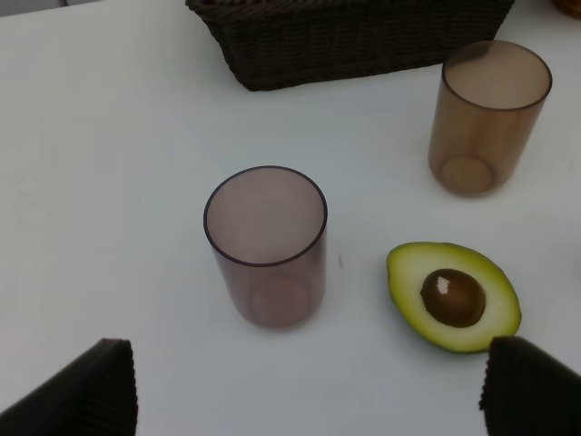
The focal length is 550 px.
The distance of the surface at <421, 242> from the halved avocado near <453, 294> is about 0.05 meters.
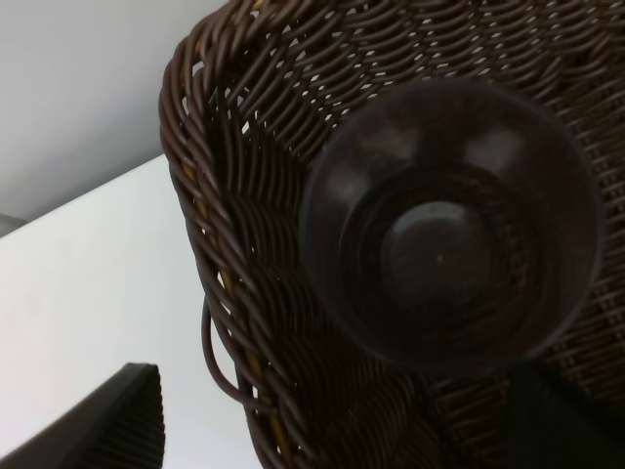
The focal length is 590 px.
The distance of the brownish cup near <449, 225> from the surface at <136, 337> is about 0.15 meters.
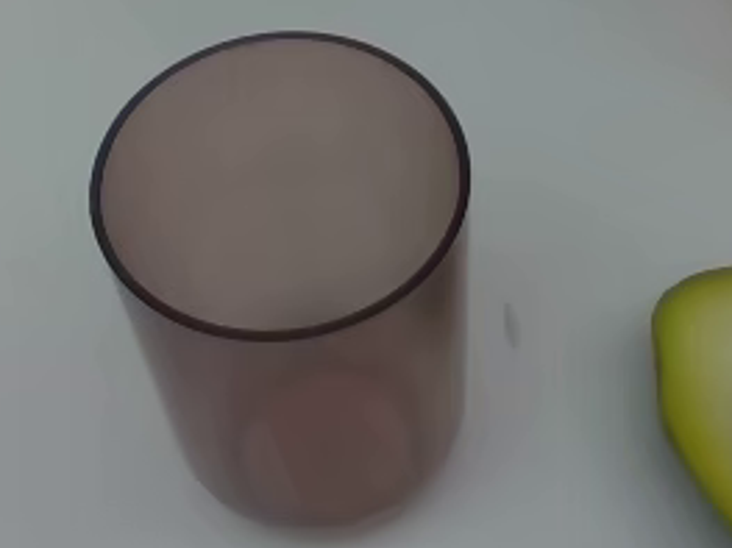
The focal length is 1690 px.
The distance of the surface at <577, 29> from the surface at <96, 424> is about 0.17 meters.
